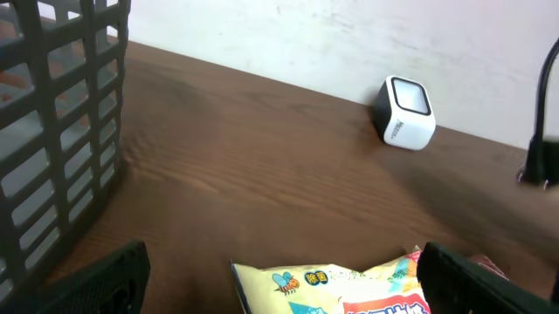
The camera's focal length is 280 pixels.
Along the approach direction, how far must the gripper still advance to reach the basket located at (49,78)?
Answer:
5.9 cm in the pointing direction.
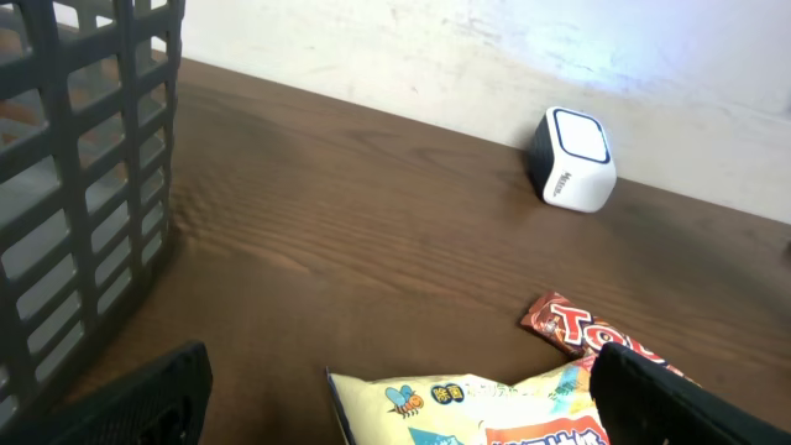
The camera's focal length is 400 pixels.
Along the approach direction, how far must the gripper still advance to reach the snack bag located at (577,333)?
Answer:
17.6 cm in the pointing direction.
